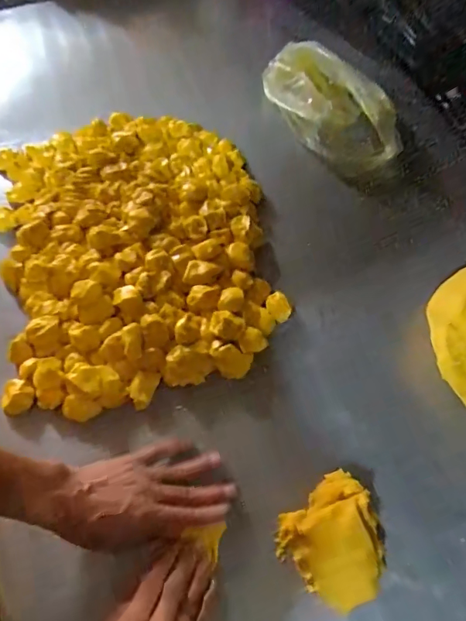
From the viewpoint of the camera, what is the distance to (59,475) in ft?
1.422

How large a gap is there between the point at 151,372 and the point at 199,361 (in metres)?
0.060

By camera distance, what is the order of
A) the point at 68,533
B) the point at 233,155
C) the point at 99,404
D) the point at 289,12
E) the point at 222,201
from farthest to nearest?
the point at 289,12
the point at 233,155
the point at 222,201
the point at 99,404
the point at 68,533

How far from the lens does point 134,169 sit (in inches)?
25.91

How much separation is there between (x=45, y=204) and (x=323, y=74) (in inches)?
19.89

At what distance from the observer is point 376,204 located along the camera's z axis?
68.1 cm

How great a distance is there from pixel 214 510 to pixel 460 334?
0.330 m

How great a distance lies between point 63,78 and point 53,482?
99.8cm

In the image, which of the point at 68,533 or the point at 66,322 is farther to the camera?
the point at 66,322

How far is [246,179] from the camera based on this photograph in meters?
0.667

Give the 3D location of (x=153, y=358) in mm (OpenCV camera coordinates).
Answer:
(-96, 58, 535)

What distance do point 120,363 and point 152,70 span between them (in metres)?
1.071

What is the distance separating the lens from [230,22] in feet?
3.972

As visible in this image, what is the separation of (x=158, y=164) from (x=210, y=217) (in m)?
0.127

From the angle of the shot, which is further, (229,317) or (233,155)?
(233,155)

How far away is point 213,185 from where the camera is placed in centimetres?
65.1

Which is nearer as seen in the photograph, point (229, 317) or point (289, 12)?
point (229, 317)

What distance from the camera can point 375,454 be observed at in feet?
1.893

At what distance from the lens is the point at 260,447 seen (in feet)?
2.009

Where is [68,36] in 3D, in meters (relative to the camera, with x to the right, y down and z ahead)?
(-0.354, -0.590, 0.951)

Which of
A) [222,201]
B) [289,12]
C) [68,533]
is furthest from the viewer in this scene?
[289,12]

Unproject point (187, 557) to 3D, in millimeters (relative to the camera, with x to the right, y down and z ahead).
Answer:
(-46, 248, 446)

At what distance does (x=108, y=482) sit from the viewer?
17.83 inches
